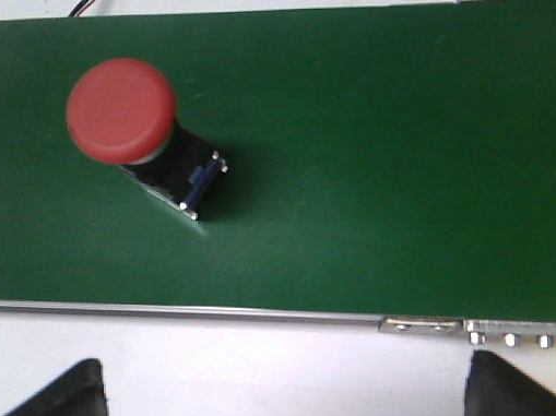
(1) Need depth of the red button at pixel <120, 108> from the camera. Report lengths in centimetres.
Solution: about 17.3 cm
(2) How wide is the red button at pixel <120, 108>, so I know how far to open the claw? Report lengths in centimetres.
Solution: about 3.5 cm
